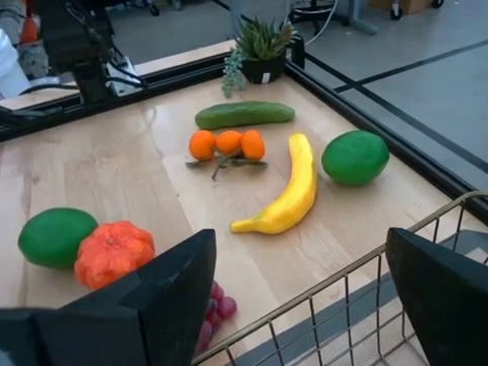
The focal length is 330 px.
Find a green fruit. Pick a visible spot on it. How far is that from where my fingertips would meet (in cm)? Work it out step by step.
Where the fingertips would meet: pixel (300, 240), depth ≈ 10.9 cm
Green fruit: pixel (356, 153), depth ≈ 39.5 cm
Ahead = object depth - fingertip depth = 39.5 - 10.9 = 28.6 cm
Right of the fingertips ≈ 9.5 cm
Down from the fingertips ≈ -5.6 cm
Distance = √(ahead² + right² + down²) = √(28.6² + 9.5² + (-5.6)²) = 30.7 cm
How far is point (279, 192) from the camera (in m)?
0.435
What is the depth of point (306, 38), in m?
3.014
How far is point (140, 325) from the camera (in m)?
0.058
